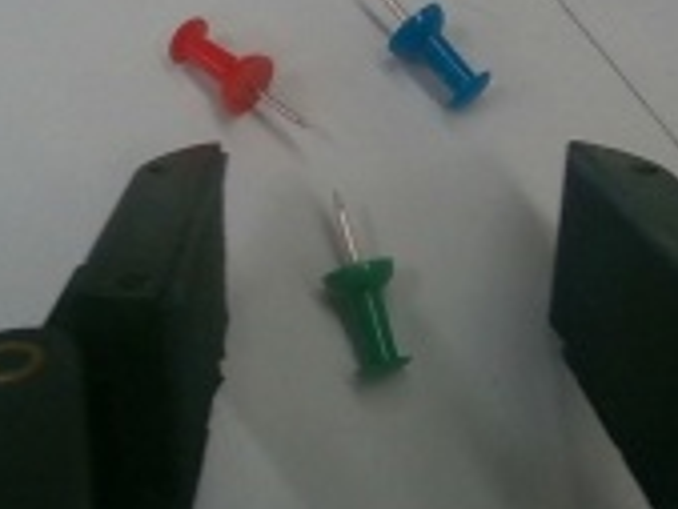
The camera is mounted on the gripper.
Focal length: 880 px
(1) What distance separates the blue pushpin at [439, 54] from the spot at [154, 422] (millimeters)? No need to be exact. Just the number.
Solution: 69
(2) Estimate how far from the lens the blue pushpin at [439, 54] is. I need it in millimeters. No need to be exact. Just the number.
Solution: 118
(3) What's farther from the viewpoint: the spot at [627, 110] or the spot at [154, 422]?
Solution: spot at [627, 110]
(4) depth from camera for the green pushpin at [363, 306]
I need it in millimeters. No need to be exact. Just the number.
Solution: 109
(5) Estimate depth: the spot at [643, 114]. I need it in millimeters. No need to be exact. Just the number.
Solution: 123
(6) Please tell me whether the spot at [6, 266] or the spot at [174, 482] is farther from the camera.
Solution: spot at [6, 266]
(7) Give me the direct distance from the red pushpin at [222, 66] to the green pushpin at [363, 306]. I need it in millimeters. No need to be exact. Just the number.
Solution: 38
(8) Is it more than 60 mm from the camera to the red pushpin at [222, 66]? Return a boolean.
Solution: true
